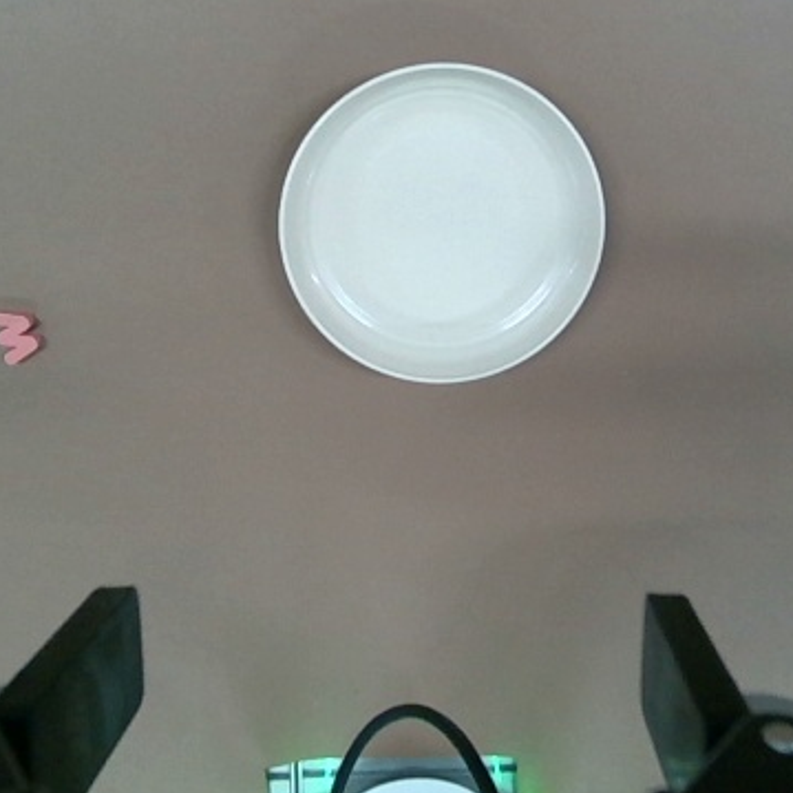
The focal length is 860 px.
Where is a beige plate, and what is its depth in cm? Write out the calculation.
Location: (445, 224)
Edges: (277, 223), (606, 223)
Apparent size = 606 - 277 = 329 px
Actual size ≈ 20.0 cm
Distance from the camera = focal length * actual size / apparent size = 860 * 20.0 / 329 = 52.3 cm
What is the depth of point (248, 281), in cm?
54.7
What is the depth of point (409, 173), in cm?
52.9
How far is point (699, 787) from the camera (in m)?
0.096
